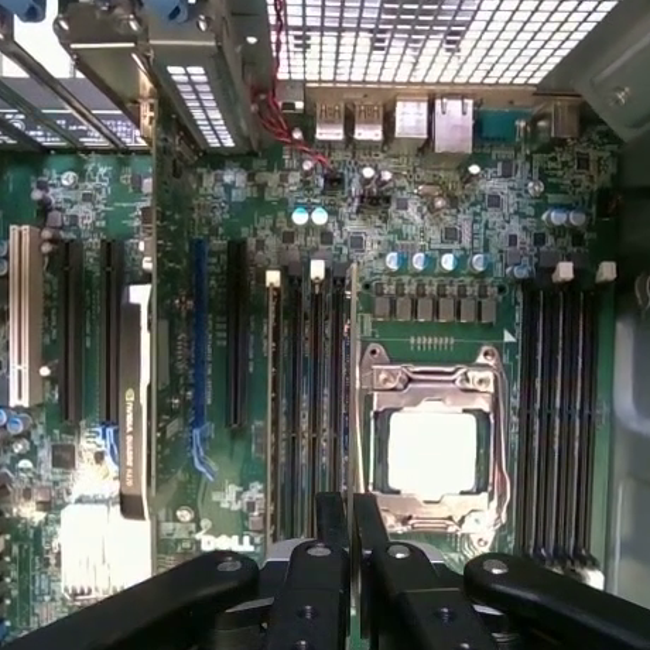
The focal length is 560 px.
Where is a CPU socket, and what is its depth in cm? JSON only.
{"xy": [433, 464], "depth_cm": 27.0}
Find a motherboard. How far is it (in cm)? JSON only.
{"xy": [209, 341], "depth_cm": 27.5}
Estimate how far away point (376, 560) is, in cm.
10.8
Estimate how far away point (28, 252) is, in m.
0.258
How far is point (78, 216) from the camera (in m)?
0.273
